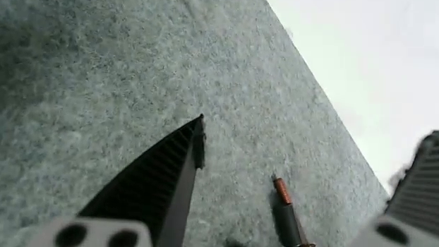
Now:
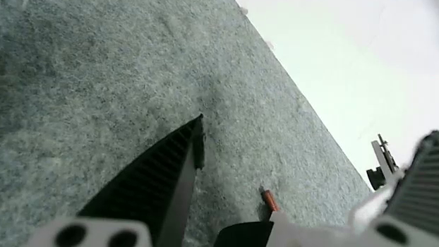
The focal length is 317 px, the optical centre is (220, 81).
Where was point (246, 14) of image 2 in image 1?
[267, 0]
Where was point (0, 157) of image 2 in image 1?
[22, 127]
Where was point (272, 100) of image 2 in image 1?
[288, 88]
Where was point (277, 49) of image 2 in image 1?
[296, 37]
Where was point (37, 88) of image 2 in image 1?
[59, 62]
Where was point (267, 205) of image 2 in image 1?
[278, 192]
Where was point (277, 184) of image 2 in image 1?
[289, 173]
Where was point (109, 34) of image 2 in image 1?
[131, 12]
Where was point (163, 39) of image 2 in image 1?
[184, 20]
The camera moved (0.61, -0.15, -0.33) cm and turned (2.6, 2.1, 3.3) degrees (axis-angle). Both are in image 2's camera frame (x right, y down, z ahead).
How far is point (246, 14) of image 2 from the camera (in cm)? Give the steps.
Match in image 1: (267, 0)
Lens distortion: small
Without the rotation = (267, 0) rotated by (-2.6, -2.1, -3.3) degrees = (251, 13)
Disparity in x = 251 − 246 = 5 px, too small to triangulate
Depth ≈ 44.6 cm
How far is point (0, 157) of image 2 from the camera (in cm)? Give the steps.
Match in image 1: (22, 127)
Lens distortion: small
Without the rotation = (22, 127) rotated by (-2.6, -2.1, -3.3) degrees = (7, 155)
Disparity in x = 7 − 0 = 7 px, too small to triangulate
Depth ≈ 15.3 cm
